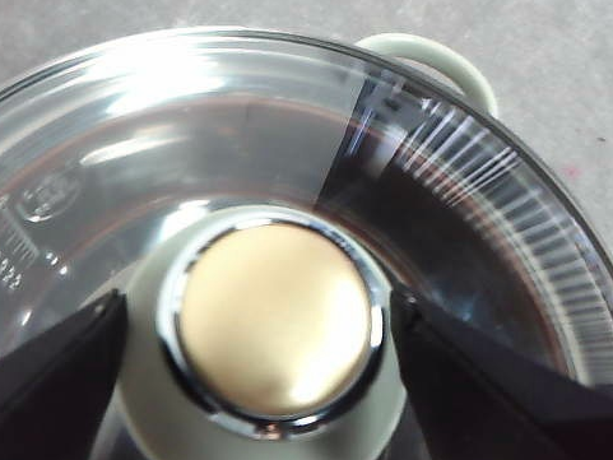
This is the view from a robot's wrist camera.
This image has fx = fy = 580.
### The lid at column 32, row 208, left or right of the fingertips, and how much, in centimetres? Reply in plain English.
The sideways correction needed to align the end effector with the lid at column 32, row 208 is 8.2 cm left.

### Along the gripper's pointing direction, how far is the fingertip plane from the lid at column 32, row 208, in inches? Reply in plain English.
Counting only the direction the gripper points, the lid at column 32, row 208 is ahead of the jaw tips by 3.2 in.

